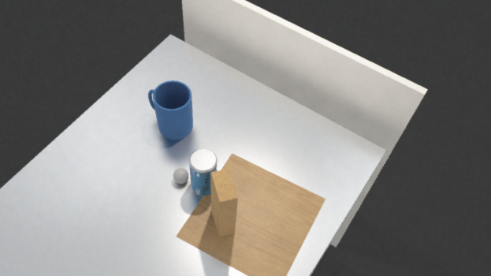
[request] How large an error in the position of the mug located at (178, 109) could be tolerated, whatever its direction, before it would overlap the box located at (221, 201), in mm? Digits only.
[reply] 228
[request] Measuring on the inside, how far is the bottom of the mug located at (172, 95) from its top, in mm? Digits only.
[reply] 123
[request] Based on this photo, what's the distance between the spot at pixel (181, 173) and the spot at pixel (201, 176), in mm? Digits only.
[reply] 92
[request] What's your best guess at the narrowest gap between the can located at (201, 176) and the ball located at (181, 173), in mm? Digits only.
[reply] 7
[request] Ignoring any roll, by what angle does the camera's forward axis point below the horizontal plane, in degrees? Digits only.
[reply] 55
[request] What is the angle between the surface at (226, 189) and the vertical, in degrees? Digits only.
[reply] 90
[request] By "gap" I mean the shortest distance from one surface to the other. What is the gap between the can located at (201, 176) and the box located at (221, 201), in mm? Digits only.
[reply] 40
